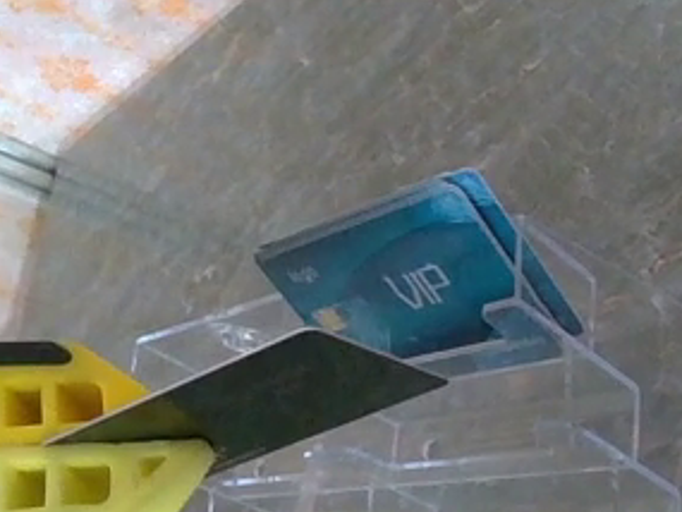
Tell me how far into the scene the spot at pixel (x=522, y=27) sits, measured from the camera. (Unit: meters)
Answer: Close to 0.418 m.
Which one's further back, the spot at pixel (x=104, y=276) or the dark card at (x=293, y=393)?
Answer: The spot at pixel (x=104, y=276) is farther.
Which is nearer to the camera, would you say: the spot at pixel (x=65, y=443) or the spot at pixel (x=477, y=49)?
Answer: The spot at pixel (x=65, y=443), by the look of it.
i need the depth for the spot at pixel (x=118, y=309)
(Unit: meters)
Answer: Somewhere near 0.663 m.
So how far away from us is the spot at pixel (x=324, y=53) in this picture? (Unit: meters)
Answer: Approximately 0.559 m.
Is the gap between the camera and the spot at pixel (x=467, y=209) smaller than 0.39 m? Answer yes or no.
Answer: Yes.
